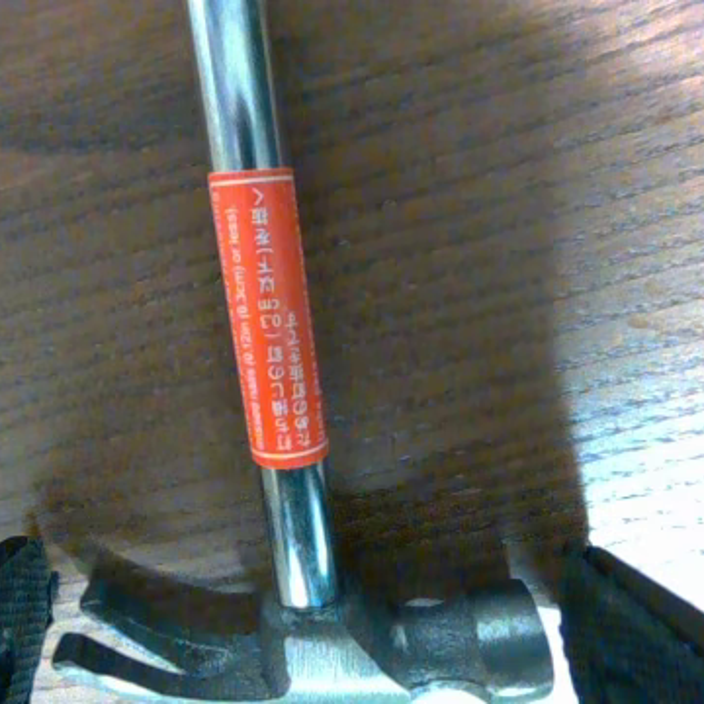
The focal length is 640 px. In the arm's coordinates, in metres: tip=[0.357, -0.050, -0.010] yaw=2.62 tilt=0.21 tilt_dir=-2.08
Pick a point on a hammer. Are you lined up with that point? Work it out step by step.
Hammer: pixel (339, 646)
Where the gripper would land: (301, 577)
Gap right in the image: about 0.005 m
Gap up in the image: about -0.002 m
Image right, in the arm's axes = (cos(yaw), sin(yaw)) = (cos(2.62), sin(2.62)) = (-0.867, 0.498)
Image up, in the arm's axes = (-sin(yaw), cos(yaw)) = (-0.498, -0.867)
Move = gap right * image right + gap up * image up = 0.005 * (-0.867, 0.498) + (-0.002) * (-0.498, -0.867) = (-0.003, 0.004) m
Target = tip + move = (0.357, -0.050) + (-0.003, 0.004) = (0.354, -0.046) m
Distance to move = sqrt((-0.003)^2 + 0.004^2) = 0.005 m
Lined up (within 0.02 m)? 0.005 < 0.02, so yes
